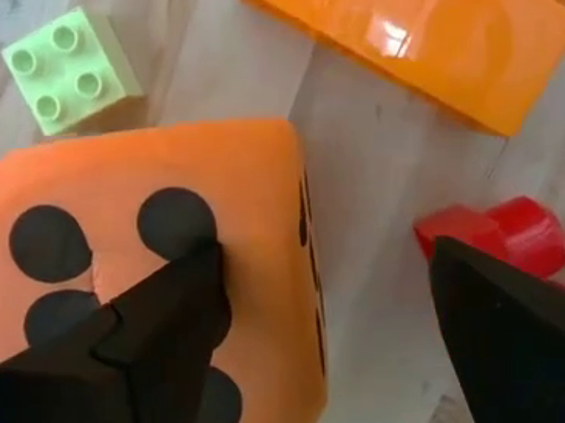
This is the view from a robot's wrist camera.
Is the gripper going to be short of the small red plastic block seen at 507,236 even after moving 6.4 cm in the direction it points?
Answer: no
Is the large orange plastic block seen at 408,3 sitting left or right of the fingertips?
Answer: right
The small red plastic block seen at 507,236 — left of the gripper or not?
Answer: no
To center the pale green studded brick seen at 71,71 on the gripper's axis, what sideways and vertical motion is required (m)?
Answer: 0.075 to the left, 0.032 up
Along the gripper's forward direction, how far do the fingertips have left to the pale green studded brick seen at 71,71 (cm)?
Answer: 6.1
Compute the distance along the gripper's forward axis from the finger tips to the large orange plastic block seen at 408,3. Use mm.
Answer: 43
